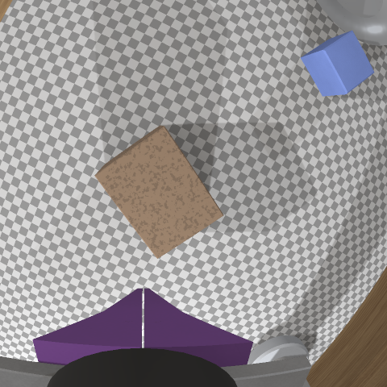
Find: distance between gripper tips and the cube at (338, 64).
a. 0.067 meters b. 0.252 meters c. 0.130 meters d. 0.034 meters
b.
